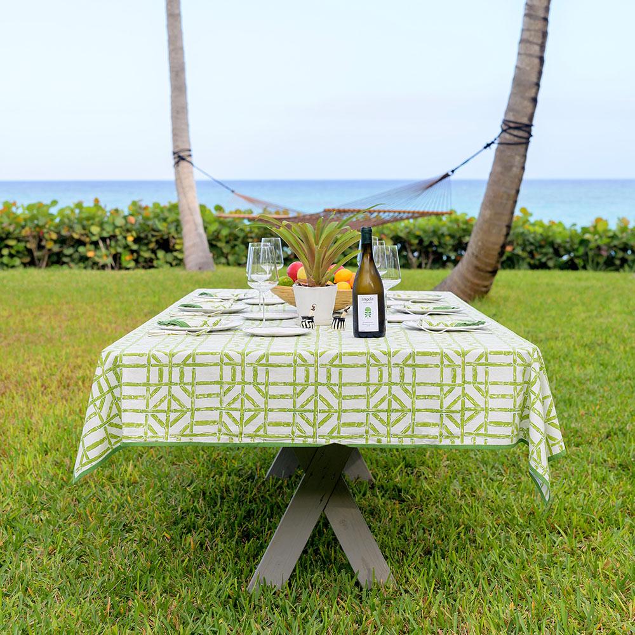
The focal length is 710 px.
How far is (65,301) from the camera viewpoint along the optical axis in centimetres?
712

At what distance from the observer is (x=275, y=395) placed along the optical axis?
1.78 m

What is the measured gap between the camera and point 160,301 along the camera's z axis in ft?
22.7

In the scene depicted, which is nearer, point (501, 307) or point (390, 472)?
point (390, 472)

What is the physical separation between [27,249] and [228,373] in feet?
30.3

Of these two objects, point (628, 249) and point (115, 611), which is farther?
point (628, 249)

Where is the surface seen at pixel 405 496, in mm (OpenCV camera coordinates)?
(346, 706, 2781)

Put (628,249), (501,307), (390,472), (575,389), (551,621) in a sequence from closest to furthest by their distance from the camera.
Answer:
(551,621) < (390,472) < (575,389) < (501,307) < (628,249)

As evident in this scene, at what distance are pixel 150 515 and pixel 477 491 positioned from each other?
1265 mm

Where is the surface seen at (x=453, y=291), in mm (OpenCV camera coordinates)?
(1328, -257, 6887)

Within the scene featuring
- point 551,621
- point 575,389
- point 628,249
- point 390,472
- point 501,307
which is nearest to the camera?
point 551,621

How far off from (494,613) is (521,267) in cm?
887

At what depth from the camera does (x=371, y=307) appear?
1.89m

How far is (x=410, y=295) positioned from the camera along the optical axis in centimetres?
280

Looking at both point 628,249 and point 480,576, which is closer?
point 480,576

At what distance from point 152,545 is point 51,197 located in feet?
215

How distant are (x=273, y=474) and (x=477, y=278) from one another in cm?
429

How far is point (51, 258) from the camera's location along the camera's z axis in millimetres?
10211

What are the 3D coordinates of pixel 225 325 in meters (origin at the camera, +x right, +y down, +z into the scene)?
(-0.27, 0.02, 2.03)

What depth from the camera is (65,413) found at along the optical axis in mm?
3682

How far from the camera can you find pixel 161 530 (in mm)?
2471

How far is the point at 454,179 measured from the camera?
76.8 m

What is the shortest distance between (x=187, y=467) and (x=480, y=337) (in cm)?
164
